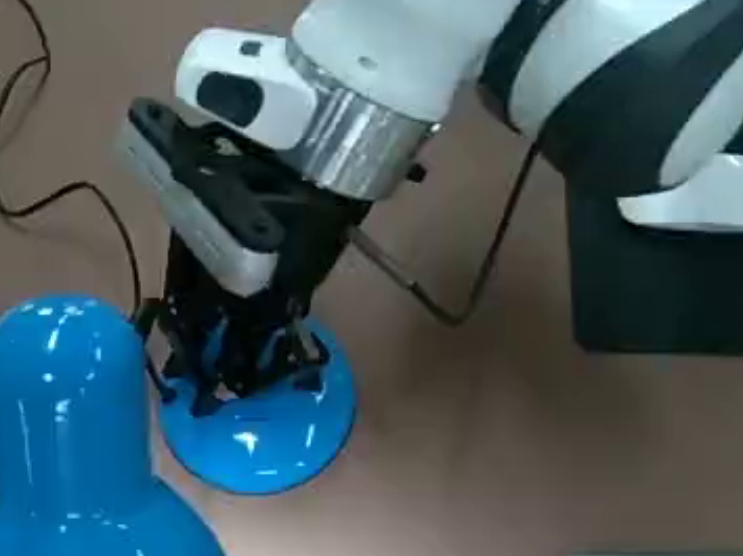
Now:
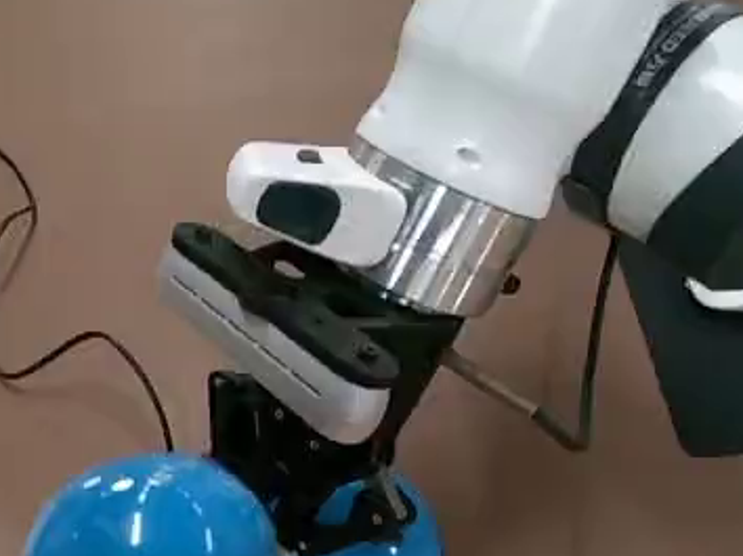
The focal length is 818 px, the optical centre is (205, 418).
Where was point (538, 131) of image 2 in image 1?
[428, 51]
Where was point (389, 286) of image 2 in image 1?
[306, 169]
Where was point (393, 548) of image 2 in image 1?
[317, 397]
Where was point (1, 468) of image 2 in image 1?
out of view
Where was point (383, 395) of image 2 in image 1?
[270, 259]
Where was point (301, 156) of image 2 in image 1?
[244, 48]
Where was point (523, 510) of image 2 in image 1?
[429, 377]
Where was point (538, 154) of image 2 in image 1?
[428, 71]
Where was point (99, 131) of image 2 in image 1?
out of view
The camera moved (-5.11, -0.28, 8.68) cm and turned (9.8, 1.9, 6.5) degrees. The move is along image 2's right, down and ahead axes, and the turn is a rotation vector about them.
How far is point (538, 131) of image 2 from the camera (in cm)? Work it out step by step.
In image 1: (428, 51)
Lens distortion: small
With the camera's turn undone = (428, 51) rotated by (-9.8, -1.9, -6.5) degrees = (354, 191)
Disparity in x = 354 - 538 = -184 px
Pixels from centre = 354 - 205 = 149 px
Depth = (focal length · move right - pixels from centre · move ahead) / disparity = (818 · (-5.11) - 149 · 8.68) / (-184) = (-4179.98 - 1293.32) / (-184) = -5473.3 / (-184) = 29.7 cm
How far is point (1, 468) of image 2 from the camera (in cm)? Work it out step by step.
In image 1: out of view, so can't triangulate
Depth ≈ 54.8 cm
